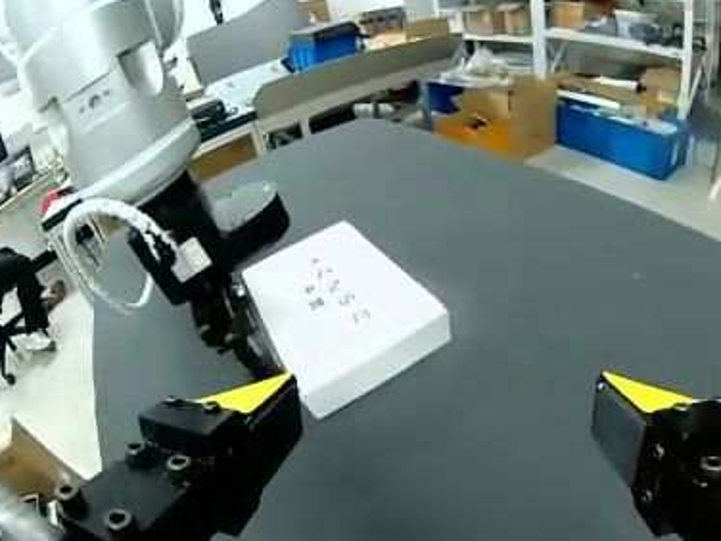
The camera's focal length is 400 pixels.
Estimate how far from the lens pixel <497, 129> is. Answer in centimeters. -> 207.1 cm from the camera.
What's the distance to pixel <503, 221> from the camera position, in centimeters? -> Around 47.4 cm.
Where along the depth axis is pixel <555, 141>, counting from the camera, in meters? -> Close to 2.278 m.
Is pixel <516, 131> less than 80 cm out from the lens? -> No
